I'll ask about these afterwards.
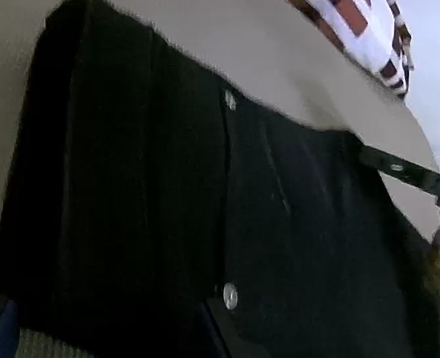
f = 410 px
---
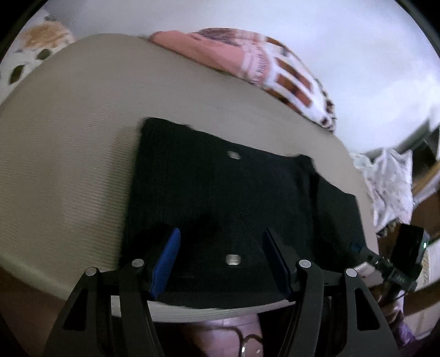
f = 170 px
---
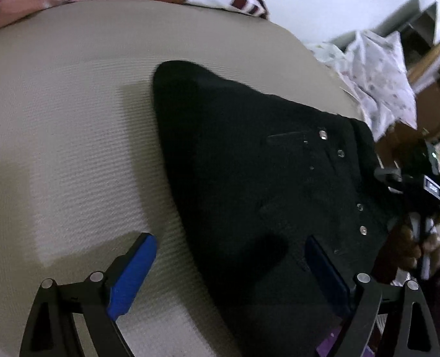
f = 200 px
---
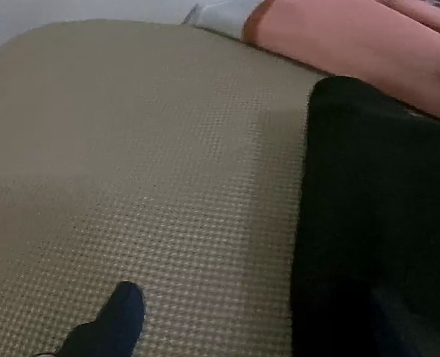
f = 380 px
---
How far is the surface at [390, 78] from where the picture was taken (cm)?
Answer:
23.2cm
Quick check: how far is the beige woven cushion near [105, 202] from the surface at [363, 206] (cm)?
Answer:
11.2cm
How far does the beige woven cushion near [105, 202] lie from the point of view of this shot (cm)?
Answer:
17.0cm
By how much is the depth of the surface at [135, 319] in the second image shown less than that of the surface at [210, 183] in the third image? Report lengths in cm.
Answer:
8.2cm
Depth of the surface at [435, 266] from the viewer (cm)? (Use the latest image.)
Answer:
11.2cm
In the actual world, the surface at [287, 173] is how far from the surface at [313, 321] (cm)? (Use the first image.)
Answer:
9.6cm
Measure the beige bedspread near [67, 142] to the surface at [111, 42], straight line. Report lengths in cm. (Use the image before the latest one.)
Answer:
13.7cm
